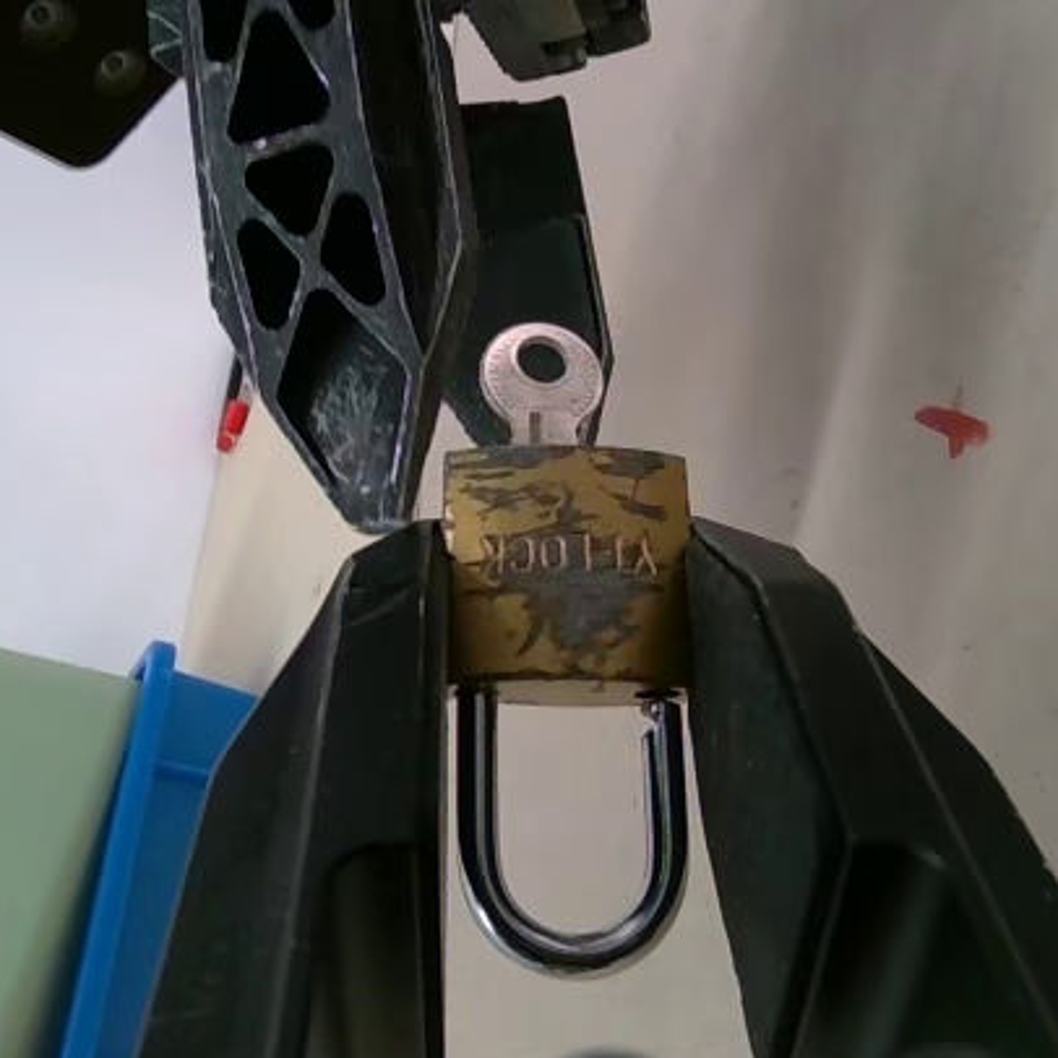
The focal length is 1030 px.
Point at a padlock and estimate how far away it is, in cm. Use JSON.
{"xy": [569, 564], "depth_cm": 9.2}
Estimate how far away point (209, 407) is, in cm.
81.1
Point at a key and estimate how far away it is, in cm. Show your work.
Position in the image: (543, 384)
Endpoints: (480, 384), (603, 384)
Size in the image = 603 - 480 = 123 px
True size ~ 1.3 cm
Depth = focal length * true size / size in the image = 1030 * 1.3 / 123 = 10.9 cm
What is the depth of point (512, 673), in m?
0.090
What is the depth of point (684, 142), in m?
0.277
